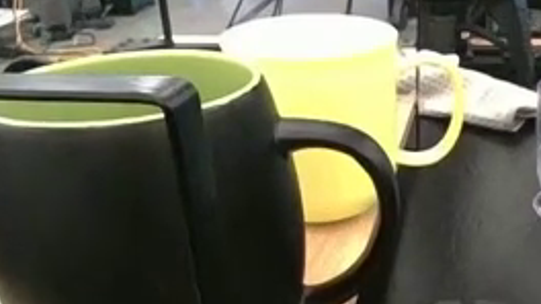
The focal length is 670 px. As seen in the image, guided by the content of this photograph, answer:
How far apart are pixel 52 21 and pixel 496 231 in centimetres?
441.9

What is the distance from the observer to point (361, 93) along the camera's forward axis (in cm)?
33.6

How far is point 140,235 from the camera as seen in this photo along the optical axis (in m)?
0.209

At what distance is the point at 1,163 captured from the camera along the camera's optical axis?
0.217 metres

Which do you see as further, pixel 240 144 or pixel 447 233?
pixel 447 233

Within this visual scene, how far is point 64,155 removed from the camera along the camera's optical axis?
20.7 cm

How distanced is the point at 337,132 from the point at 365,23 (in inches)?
6.16

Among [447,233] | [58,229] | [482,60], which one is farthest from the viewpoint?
[482,60]

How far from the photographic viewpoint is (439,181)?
49.0cm

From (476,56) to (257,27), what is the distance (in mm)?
427

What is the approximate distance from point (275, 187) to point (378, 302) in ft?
0.513

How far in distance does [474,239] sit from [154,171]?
266 mm

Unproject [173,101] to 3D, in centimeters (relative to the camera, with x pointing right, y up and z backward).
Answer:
(-1.7, 0.9, -13.2)

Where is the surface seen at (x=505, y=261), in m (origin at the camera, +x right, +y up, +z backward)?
(0.142, -0.066, -0.383)

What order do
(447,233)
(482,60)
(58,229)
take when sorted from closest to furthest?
(58,229), (447,233), (482,60)

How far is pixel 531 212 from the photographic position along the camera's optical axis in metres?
0.432

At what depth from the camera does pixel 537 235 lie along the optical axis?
1.330ft

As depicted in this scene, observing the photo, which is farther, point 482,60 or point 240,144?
point 482,60

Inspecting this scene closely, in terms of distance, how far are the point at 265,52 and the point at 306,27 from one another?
0.051m

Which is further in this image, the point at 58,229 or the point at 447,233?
the point at 447,233

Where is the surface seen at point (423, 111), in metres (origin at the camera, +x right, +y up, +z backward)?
(0.143, 0.038, -0.614)

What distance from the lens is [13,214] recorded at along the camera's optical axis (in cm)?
21.8

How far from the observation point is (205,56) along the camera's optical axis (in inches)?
10.59
